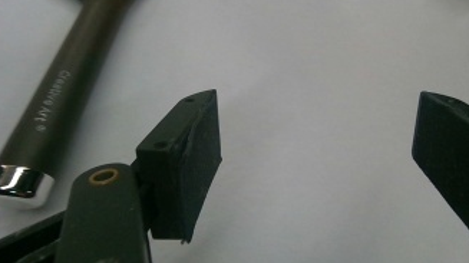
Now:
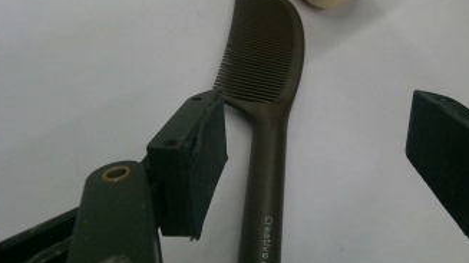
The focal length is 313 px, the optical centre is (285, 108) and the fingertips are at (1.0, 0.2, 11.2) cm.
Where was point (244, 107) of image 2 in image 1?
out of view
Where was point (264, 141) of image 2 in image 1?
[90, 15]
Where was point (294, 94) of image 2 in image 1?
out of view
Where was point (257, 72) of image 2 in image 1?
out of view
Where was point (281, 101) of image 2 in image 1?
out of view
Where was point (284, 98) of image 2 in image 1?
out of view
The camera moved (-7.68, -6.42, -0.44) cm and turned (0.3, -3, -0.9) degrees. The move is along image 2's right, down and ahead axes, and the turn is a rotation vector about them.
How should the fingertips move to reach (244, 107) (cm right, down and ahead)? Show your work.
Same point in image 1: out of view, so can't triangulate
Depth by eye ≈ 17.3 cm
Right of the camera = (x - centre x) * depth / focal length = (244 - 285) * 17.3 / 313 = -2.3 cm
Down from the camera = (y - centre y) * depth / focal length = (107 - 108) * 17.3 / 313 = -0.1 cm
Offset = (right, down, depth) - fingertips = (-2.3, -0.1, 17.3) - (1.0, 0.2, 11.2) = (-3.3, -0.3, 6.1) cm
Between the fingers? no
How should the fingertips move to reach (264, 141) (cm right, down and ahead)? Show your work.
Same point in image 1: (90, 15)
Lens distortion: small
With the camera's turn undone = (90, 15) rotated by (-0.3, 3, 0.9) degrees = (114, 17)
Disparity in x = 114 - 264 = -150 px
Pixels from centre = 114 - 285 = -171 px
Depth = (focal length * move right - pixels from centre * move ahead) / disparity = (313 * (-7.68) - (-171) * (-0.44)) / (-150) = (-2403.84 - 75.24) / (-150) = -2479.08 / (-150) = 16.5 cm
Right of the camera = (x - centre x) * depth / focal length = (264 - 285) * 16.5 / 313 = -1.1 cm
Down from the camera = (y - centre y) * depth / focal length = (141 - 108) * 16.5 / 313 = 1.7 cm
Offset = (right, down, depth) - fingertips = (-1.1, 1.7, 16.5) - (1.0, 0.2, 11.2) = (-2.1, 1.5, 5.3) cm
Between the fingers? no
